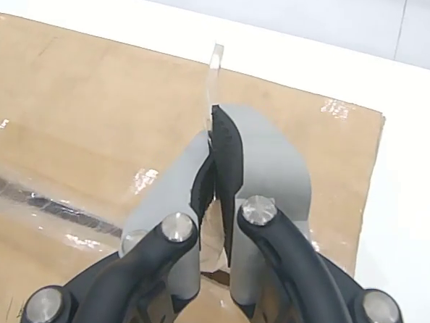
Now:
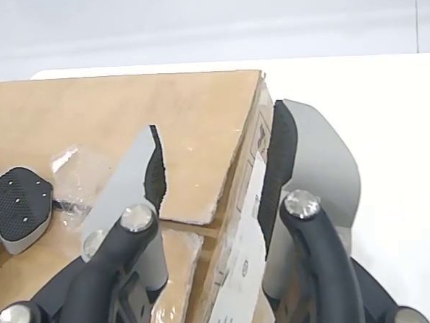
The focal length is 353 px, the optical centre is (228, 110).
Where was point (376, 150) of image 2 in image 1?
[409, 173]
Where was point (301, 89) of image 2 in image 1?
[340, 84]
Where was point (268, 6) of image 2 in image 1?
out of view
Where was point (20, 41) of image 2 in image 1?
out of view
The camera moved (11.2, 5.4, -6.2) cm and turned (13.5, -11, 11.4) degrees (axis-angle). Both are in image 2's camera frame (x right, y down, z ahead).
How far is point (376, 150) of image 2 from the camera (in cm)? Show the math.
Match in image 1: (409, 173)
Lens distortion: small
Without the rotation = (409, 173) rotated by (-13.5, 11, -11.4) degrees = (542, 226)
Shift in x = 542 − 376 = 166 px
Pixels from centre = 542 − 228 = 314 px
Depth = (focal length × move right − pixels from centre × move ahead) ÷ shift = (353 × 11.2 − 314 × (-6.2)) ÷ 166 = (3953.6 − (-1946.8)) ÷ 166 = 5900.4 ÷ 166 = 35.5 cm
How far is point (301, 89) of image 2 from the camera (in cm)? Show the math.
Match in image 1: (340, 84)
Lens distortion: small
Without the rotation = (340, 84) rotated by (-13.5, 11, -11.4) degrees = (421, 138)
Shift in x = 421 − 301 = 120 px
Pixels from centre = 421 − 228 = 193 px
Depth = (focal length × move right − pixels from centre × move ahead) ÷ shift = (353 × 11.2 − 193 × (-6.2)) ÷ 120 = (3953.6 − (-1196.6)) ÷ 120 = 5150.2 ÷ 120 = 42.9 cm
